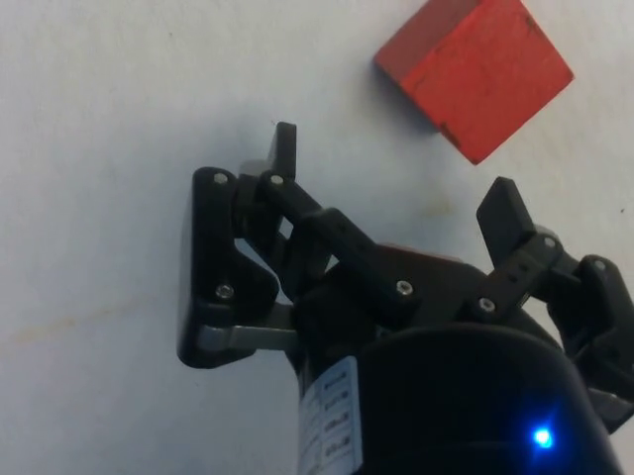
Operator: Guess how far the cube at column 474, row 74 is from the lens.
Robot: 22 centimetres.
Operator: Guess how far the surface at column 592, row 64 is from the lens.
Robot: 28 centimetres.
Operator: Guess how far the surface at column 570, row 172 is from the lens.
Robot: 30 centimetres.
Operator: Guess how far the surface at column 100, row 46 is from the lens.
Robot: 25 centimetres.
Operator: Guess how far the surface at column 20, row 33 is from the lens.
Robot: 24 centimetres.
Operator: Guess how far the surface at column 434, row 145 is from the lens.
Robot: 28 centimetres.
